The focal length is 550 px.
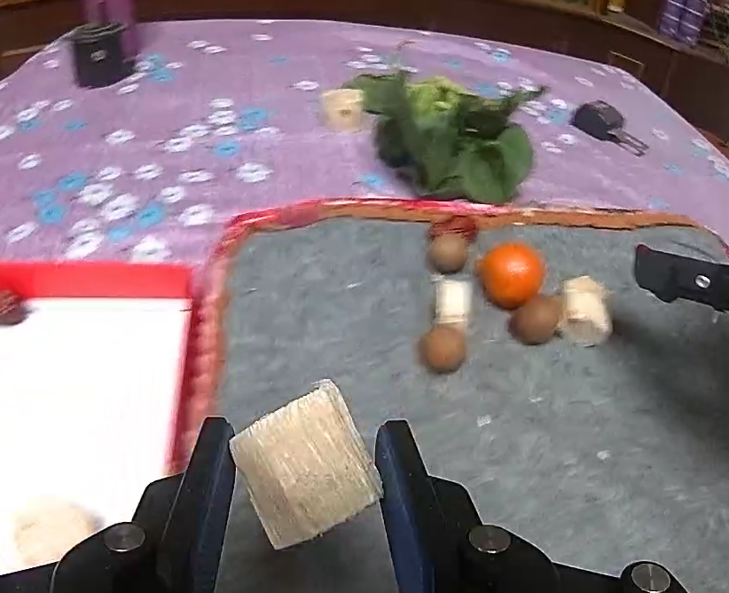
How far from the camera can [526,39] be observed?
4.538 ft

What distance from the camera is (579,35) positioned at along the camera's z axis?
1387 millimetres

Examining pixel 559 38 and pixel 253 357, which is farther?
pixel 559 38

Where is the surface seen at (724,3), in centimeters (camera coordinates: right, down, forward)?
(119.3, -93.3, 129.3)

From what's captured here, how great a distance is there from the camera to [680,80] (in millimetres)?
1360

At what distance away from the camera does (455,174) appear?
38.0 cm

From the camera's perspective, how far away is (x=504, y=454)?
8.82 inches

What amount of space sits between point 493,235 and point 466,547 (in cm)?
28.4

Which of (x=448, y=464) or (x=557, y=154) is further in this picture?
(x=557, y=154)

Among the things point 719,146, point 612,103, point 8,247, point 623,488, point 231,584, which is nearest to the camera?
point 231,584

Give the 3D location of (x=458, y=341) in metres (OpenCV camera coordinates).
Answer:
(0.043, 0.020, 0.248)

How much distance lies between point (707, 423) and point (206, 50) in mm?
628

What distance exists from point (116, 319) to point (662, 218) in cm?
38.5

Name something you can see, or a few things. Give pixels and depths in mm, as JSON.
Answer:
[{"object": "red date", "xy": [2, 308], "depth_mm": 235}, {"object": "pale sugarcane chunk", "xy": [306, 476], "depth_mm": 101}]

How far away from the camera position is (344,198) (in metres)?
0.34

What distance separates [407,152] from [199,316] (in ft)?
0.67

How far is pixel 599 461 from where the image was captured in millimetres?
226

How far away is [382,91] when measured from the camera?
497mm
